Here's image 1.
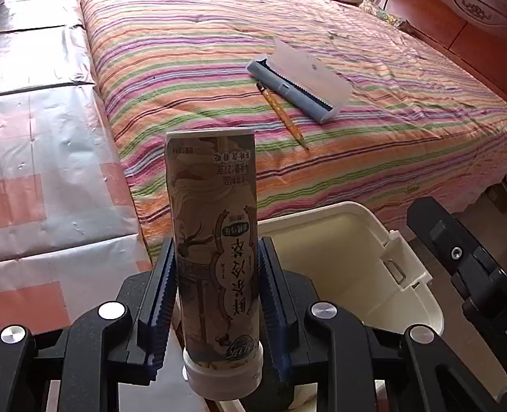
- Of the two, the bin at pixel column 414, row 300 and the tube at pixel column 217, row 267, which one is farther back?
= bin
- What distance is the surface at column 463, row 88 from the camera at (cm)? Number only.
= 113.4
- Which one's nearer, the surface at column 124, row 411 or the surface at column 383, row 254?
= surface at column 124, row 411
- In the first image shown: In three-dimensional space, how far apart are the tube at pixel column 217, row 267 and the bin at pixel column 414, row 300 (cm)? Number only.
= 26.6
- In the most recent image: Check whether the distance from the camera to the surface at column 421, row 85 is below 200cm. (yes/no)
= yes
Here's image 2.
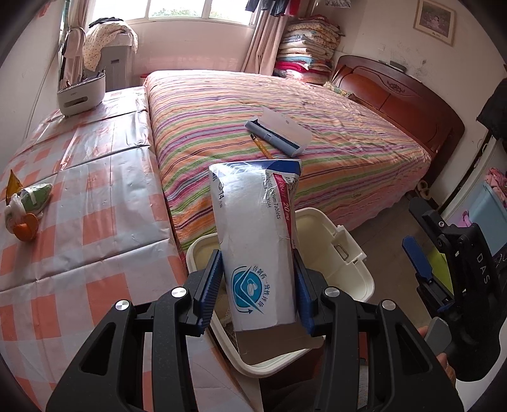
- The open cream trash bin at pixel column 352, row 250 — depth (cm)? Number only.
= 27.1
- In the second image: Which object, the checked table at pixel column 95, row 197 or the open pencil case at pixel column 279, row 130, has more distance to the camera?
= open pencil case
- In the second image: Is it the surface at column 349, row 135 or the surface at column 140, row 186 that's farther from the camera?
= surface at column 349, row 135
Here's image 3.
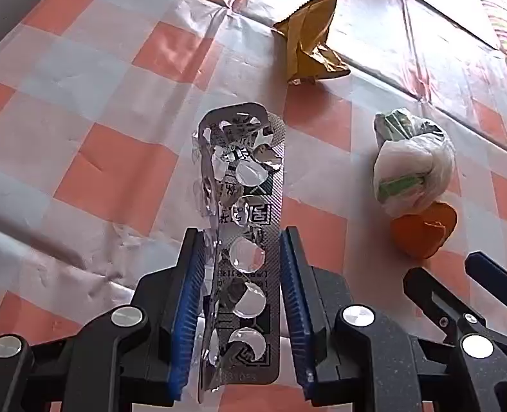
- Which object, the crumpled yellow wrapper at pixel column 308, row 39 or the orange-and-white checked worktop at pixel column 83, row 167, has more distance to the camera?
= crumpled yellow wrapper
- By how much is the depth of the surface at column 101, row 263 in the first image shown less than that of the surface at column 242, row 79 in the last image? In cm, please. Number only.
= 6.4
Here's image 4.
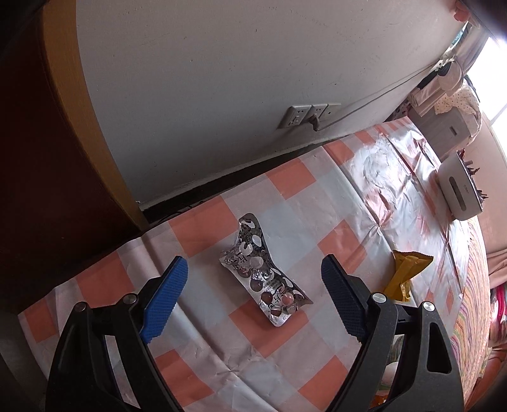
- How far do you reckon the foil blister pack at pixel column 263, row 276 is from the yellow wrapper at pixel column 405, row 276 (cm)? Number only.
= 18.0
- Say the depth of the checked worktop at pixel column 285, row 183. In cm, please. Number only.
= 21.3
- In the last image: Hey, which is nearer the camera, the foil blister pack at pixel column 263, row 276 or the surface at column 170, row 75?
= foil blister pack at pixel column 263, row 276
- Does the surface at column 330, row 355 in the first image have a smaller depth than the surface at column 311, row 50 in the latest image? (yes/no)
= yes
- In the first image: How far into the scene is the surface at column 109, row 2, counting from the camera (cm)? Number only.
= 63.6
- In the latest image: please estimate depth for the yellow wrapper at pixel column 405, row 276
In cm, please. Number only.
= 17.5
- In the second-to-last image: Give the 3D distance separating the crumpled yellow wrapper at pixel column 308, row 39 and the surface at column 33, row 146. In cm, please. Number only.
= 20.8
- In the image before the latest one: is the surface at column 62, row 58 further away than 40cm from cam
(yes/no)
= no
